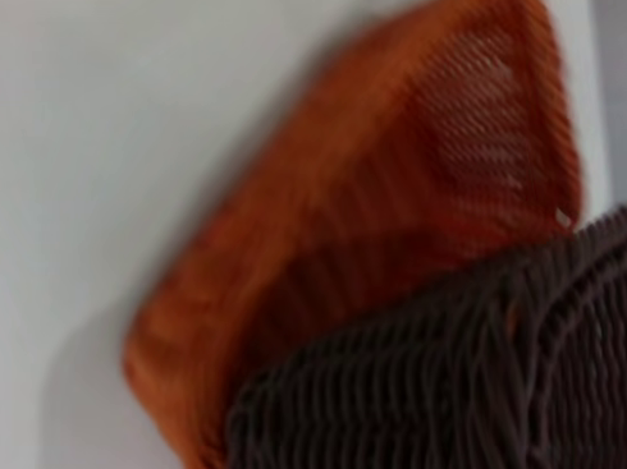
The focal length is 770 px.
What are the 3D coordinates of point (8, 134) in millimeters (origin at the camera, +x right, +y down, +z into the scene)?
(-112, -37, 284)

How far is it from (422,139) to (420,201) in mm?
37

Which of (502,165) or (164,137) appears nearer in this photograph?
(164,137)

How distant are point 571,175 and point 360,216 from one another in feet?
0.397

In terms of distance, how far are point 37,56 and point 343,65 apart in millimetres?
161

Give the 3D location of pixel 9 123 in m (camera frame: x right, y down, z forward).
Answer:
(-0.111, -0.041, 0.284)

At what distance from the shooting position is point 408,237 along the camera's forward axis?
46.7 cm

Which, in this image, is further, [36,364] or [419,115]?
[419,115]

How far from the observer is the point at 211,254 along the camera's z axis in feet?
1.077

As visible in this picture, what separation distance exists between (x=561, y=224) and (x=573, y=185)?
0.024 meters

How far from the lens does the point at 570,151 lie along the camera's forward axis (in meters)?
0.441

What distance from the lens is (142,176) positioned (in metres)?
0.333

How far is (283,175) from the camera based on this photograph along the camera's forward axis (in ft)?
1.098

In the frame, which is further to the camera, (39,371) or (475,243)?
(475,243)

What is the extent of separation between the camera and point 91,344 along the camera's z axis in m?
0.326

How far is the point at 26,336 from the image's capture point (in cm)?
30.3

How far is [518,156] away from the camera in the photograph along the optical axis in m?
0.454

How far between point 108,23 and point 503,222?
0.263 metres

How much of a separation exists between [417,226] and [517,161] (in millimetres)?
68

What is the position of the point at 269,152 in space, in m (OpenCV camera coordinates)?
(-0.021, -0.039, 0.372)

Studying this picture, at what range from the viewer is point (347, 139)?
1.062 feet
